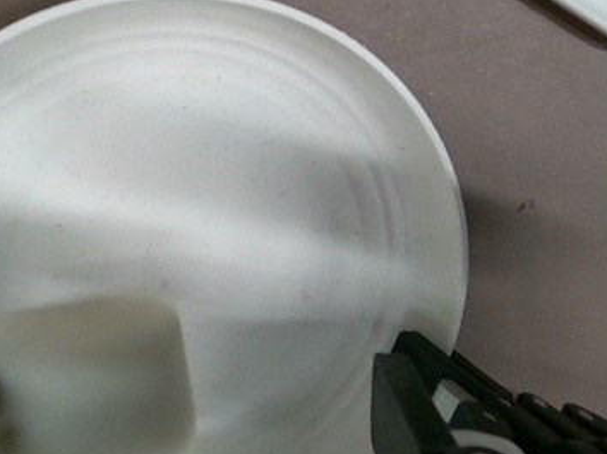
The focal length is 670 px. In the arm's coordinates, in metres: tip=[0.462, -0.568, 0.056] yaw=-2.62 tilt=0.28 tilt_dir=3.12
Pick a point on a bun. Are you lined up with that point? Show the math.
Bun: at (95, 382)
Going straight down, the gripper lands at: (164, 354)
Gap right in the image ≈ -0.019 m
Gap up in the image ≈ 0.006 m (measured in the arm's xy plane; from this camera angle, the point appears below the landing spot)
Image right, in the arm's axes = (cos(yaw), sin(yaw)) = (cos(-2.62), sin(-2.62)) = (-0.867, -0.498)
Image up, in the arm's axes = (-sin(yaw), cos(yaw)) = (0.498, -0.867)
Move = gap right · image right + gap up · image up = -0.019 · (-0.867, -0.498) + 0.006 · (0.498, -0.867) = (0.019, 0.004) m
New position = tip + move = (0.462, -0.568) + (0.019, 0.004) = (0.481, -0.564) m
Distance to move = √(0.019² + 0.004²) = 0.019 m
Lined up (within 0.02 m)? 0.019 < 0.02, so yes
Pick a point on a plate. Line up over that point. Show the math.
Plate: at (180, 149)
Going straight down, the gripper lands at: (164, 354)
Gap right in the image ≈ 0.014 m
Gap up in the image ≈ 0.048 m
Image right, in the arm's axes = (cos(yaw), sin(yaw)) = (cos(-2.62), sin(-2.62)) = (-0.867, -0.498)
Image up, in the arm's axes = (-sin(yaw), cos(yaw)) = (0.498, -0.867)
Move = gap right · image right + gap up · image up = 0.014 · (-0.867, -0.498) + 0.048 · (0.498, -0.867) = (0.012, -0.049) m
New position = tip + move = (0.462, -0.568) + (0.012, -0.049) = (0.474, -0.617) m
Distance to move = √(0.012² + (-0.049)²) = 0.050 m
Already lined up (within 0.02 m)? 0.050 ≥ 0.02, so no
